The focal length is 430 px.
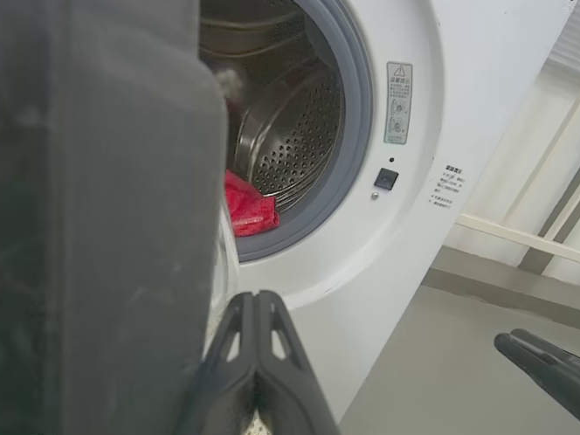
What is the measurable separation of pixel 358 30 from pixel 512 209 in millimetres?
1366

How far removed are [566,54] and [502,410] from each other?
1.09 metres

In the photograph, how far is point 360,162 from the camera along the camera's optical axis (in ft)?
1.61

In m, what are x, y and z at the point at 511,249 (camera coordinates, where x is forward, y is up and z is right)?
(1.782, -0.135, 0.895)

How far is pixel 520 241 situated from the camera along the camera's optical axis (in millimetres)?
1663

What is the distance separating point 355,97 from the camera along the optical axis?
18.32 inches

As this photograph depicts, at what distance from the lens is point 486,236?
173.6 centimetres

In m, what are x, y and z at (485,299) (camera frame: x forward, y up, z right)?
(1.538, -0.294, 0.692)

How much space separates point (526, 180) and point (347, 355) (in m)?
1.32

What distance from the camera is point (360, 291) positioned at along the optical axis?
1.766 ft

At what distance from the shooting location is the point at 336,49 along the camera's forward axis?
0.45m

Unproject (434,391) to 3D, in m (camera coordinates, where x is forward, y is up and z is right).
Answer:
(0.968, -0.404, 0.335)

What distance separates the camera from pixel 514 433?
91.9cm

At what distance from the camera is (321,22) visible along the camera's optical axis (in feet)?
1.43

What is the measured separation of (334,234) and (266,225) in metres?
0.09

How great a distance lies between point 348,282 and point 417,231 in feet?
0.33

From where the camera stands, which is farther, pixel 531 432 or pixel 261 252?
pixel 531 432

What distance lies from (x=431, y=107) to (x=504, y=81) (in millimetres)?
72

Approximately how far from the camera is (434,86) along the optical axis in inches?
18.34
